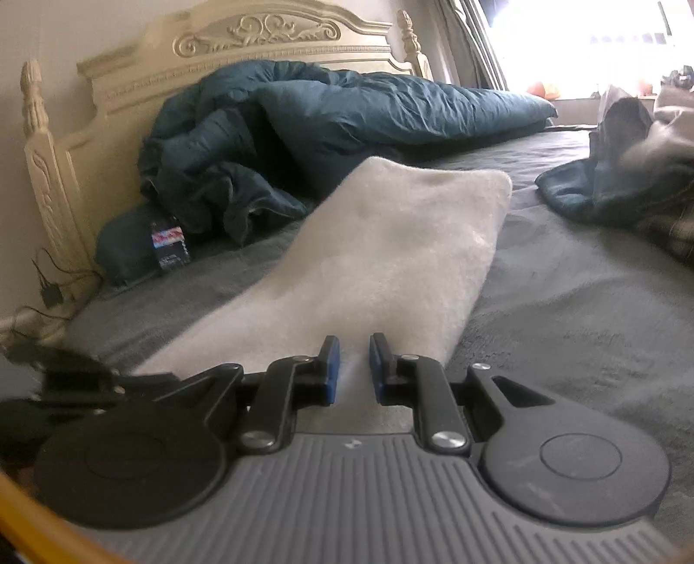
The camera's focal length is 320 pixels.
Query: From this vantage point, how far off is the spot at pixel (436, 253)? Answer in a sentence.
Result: From where the picture was taken, the spot at pixel (436, 253) is about 21.9 centimetres away.
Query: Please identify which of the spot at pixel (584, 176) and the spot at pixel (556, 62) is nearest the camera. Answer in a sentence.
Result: Of the spot at pixel (584, 176) and the spot at pixel (556, 62), the one in front from the camera's view is the spot at pixel (584, 176).
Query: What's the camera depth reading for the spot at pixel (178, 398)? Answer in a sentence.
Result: The depth at the spot at pixel (178, 398) is 6.9 centimetres.
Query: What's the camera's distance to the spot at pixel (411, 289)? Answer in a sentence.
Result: The range from the camera to the spot at pixel (411, 289) is 18.9 centimetres.
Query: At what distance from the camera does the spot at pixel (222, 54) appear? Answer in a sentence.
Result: The z-distance from the camera to the spot at pixel (222, 54) is 91.3 centimetres.
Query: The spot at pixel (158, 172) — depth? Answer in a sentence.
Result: From where the picture was taken, the spot at pixel (158, 172) is about 57.6 centimetres away.
